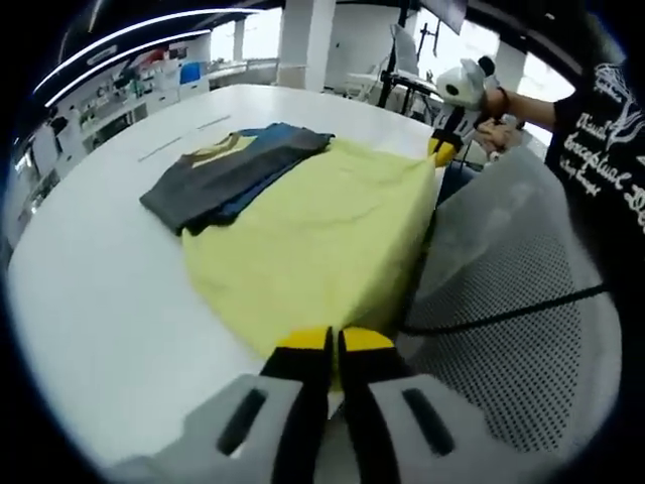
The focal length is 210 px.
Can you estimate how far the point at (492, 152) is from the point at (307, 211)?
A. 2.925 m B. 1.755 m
B. 1.755 m

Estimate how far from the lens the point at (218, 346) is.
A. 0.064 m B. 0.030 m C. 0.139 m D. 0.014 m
C. 0.139 m

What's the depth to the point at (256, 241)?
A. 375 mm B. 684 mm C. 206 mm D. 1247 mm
C. 206 mm

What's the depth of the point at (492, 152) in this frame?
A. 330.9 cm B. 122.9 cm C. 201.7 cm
B. 122.9 cm

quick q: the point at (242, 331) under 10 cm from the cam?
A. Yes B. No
B. No

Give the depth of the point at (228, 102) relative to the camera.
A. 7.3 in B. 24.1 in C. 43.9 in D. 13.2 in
B. 24.1 in

